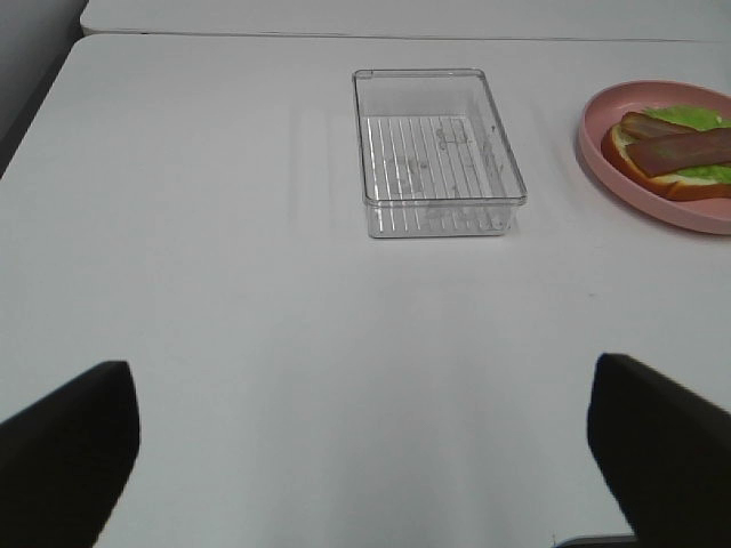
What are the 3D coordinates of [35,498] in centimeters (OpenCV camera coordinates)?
(-4.9, 3.8, 8.5)

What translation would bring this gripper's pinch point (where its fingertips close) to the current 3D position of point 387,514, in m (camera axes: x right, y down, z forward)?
(0.015, 0.125, 0.215)

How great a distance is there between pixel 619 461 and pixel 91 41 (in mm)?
720

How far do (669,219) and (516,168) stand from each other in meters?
0.145

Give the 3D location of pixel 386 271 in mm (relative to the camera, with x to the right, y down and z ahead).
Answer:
(19, 18, 458)

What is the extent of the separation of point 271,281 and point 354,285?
0.217ft

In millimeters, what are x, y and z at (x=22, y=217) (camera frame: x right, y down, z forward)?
(-288, -27, 481)

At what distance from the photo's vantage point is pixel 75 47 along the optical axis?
0.652m

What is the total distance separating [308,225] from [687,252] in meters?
0.323

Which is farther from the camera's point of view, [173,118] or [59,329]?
[173,118]

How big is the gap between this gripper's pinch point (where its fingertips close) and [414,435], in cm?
26.6

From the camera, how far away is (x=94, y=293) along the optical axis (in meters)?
0.432

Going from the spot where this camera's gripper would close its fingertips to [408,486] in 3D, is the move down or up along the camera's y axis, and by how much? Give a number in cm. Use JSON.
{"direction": "down", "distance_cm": 11.4}

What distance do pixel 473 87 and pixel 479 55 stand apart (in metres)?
0.123

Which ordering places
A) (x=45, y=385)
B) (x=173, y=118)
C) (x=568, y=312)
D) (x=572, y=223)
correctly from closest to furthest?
(x=45, y=385)
(x=568, y=312)
(x=572, y=223)
(x=173, y=118)

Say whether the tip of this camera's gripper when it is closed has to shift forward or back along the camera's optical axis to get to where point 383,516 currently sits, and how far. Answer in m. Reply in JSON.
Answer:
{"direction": "forward", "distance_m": 0.215}

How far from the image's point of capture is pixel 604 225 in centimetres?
50.1

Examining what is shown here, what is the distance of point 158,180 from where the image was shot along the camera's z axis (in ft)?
1.692

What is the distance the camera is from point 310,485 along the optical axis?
34.6cm

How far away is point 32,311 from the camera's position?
1.379ft

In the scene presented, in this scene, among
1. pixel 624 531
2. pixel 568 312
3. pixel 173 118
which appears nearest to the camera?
pixel 624 531

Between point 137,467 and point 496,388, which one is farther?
point 496,388

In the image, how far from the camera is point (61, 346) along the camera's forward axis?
0.402 metres

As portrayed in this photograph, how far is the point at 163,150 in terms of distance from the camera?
543mm

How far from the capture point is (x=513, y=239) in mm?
486

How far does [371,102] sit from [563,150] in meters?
0.200
